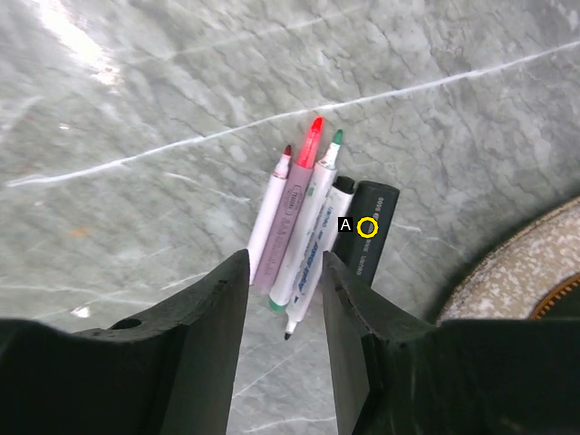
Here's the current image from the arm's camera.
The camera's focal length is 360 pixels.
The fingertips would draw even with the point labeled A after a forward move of 4.1 cm.
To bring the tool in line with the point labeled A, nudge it right.
